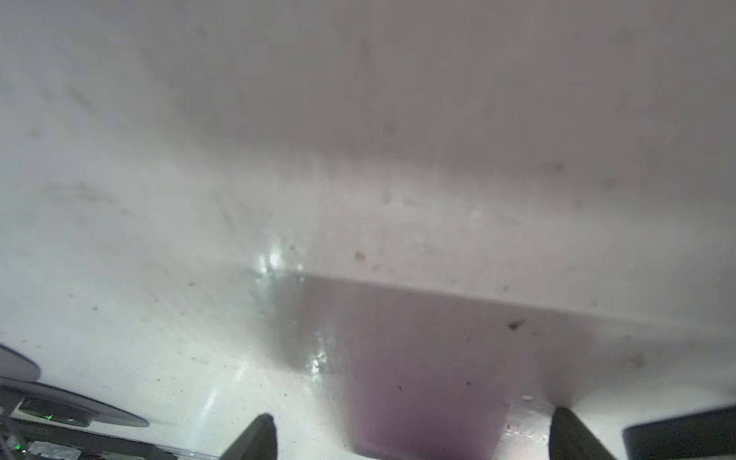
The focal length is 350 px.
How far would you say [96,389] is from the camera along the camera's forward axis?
17.3 cm

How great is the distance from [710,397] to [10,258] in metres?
0.153

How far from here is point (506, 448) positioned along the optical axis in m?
0.122

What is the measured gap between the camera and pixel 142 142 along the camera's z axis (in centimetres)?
4.8

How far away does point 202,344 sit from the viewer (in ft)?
0.329

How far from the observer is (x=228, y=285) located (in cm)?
6.9

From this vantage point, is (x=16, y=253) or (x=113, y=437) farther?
(x=113, y=437)

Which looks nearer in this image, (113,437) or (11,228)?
(11,228)

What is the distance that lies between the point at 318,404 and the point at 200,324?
5.5 cm

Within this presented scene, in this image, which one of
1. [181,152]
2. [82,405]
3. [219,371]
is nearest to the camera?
[181,152]

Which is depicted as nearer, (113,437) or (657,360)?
(657,360)

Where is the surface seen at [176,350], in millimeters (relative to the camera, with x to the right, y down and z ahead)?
(-56, 34, 108)

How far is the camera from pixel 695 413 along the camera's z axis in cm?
7.3

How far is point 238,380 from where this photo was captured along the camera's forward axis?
12.0 cm

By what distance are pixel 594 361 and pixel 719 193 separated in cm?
4.2

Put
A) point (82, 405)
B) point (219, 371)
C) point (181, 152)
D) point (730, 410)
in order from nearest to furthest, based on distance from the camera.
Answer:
point (181, 152) → point (730, 410) → point (219, 371) → point (82, 405)

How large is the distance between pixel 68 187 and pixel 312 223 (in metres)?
0.038

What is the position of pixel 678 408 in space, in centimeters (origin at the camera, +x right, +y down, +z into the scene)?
(7.3, 3.9, 7.3)

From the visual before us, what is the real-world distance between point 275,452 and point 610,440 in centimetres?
9.8

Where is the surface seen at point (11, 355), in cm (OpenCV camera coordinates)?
(-13.5, 4.5, 14.8)

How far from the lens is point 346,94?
3.9 centimetres

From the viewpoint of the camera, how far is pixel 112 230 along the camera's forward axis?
0.208 ft
